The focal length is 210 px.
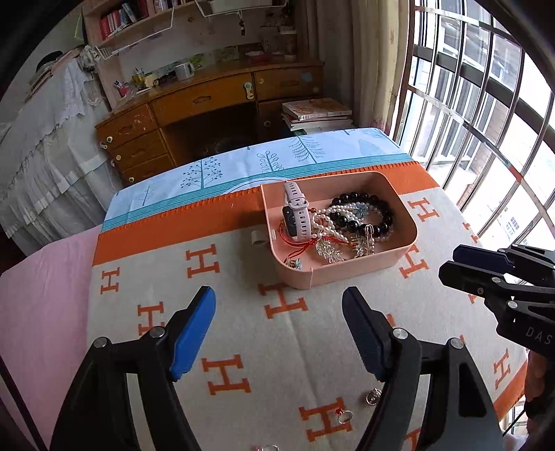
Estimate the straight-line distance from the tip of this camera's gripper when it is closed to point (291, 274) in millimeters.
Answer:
81

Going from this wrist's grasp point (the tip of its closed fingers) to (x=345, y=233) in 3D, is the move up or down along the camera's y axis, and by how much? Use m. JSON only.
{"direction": "up", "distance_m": 0.037}

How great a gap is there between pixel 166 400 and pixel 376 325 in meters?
0.082

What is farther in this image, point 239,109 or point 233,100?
point 239,109

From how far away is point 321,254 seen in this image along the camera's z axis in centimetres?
24.8

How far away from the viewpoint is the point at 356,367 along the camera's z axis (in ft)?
0.590

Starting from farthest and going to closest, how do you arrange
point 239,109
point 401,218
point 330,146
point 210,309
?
point 239,109 → point 330,146 → point 401,218 → point 210,309

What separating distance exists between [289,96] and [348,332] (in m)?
1.025

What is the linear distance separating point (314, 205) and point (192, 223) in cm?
18.6

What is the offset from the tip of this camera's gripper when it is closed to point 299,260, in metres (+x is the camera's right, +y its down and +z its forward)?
(0.027, -0.005, 0.119)

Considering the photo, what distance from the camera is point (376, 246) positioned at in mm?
256

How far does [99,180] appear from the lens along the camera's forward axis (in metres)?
0.867

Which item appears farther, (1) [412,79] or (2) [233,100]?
(2) [233,100]

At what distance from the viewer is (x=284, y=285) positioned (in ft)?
0.796

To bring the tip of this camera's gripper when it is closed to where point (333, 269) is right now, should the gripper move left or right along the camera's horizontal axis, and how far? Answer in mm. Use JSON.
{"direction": "right", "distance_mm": 58}

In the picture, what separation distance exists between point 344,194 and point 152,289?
12.01 inches

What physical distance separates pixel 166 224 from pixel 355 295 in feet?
1.013

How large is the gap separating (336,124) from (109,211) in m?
0.822

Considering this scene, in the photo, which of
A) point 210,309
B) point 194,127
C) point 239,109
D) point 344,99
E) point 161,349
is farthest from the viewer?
point 194,127

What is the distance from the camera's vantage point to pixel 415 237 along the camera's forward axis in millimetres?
212

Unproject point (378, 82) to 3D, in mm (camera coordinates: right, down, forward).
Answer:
(325, -488, 491)

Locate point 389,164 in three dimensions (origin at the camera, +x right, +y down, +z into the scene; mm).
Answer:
(215, -134, 350)

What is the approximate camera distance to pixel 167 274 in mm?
263

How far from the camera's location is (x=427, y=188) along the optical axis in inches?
12.27

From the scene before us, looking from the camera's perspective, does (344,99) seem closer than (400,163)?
No

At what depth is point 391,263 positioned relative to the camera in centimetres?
23.1

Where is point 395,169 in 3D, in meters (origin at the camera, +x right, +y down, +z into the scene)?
(0.225, -0.123, 0.343)
